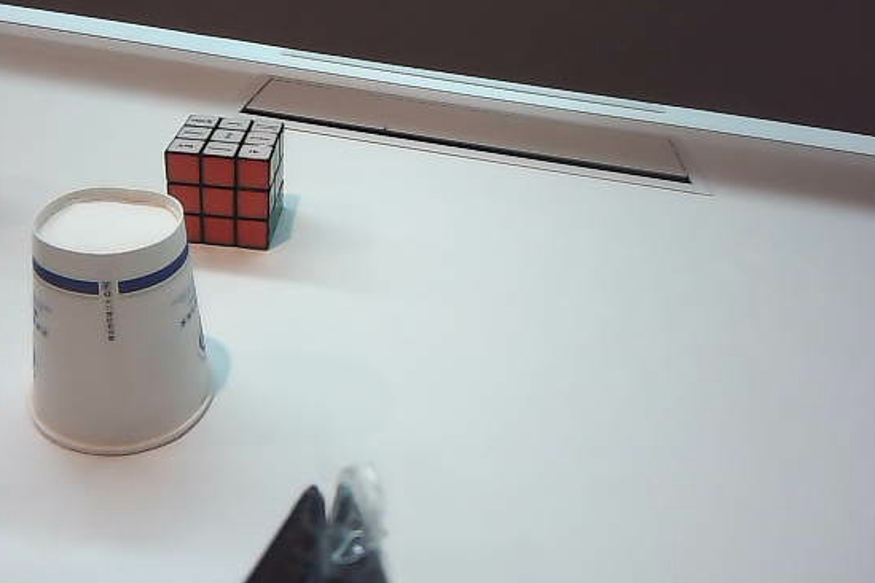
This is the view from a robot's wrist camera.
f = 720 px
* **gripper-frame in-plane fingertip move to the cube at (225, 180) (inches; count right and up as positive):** [-3.7, -4.4]
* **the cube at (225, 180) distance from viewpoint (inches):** 15.8
